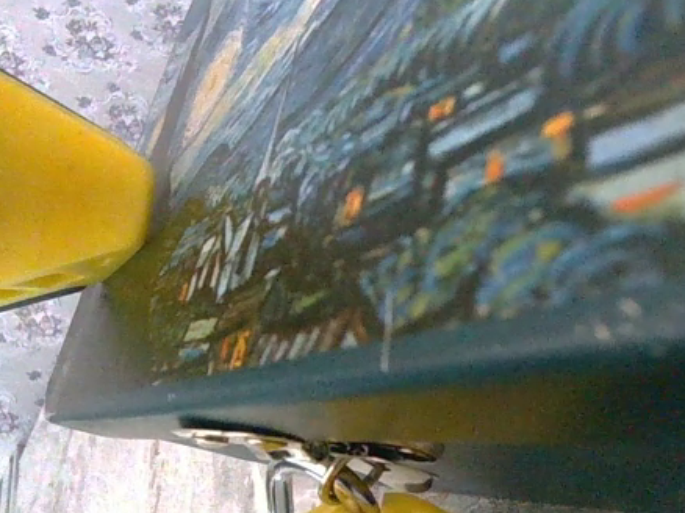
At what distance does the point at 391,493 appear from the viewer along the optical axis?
8.8 centimetres

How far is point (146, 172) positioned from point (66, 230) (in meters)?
0.02

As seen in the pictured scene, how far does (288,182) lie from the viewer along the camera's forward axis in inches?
2.47

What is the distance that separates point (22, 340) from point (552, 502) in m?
0.67

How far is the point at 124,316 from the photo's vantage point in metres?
0.10

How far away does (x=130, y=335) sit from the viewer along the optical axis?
0.09 m

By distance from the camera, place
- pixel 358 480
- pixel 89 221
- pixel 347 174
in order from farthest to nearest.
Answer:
pixel 89 221, pixel 358 480, pixel 347 174

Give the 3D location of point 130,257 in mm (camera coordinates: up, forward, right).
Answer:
(0, 113, -39)

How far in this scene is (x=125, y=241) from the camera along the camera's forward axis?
4.24 inches

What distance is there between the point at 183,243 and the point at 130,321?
18 millimetres

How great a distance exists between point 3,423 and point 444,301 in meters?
0.74

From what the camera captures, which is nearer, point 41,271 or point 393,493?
point 393,493

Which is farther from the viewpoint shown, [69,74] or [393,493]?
[69,74]

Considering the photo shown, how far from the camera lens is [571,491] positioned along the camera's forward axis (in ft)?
0.27

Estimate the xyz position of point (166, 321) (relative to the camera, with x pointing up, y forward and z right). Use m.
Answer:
(-0.009, 0.080, -0.023)

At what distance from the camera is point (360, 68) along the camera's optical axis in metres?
0.06

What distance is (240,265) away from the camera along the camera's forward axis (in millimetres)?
65

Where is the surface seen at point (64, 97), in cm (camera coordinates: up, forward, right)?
(16.0, 63.7, -28.1)

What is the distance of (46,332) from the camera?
0.66m

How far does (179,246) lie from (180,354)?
22 mm

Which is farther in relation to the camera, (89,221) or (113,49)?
(113,49)

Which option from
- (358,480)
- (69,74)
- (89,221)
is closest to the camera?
(358,480)

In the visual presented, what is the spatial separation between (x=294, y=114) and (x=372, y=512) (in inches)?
2.13
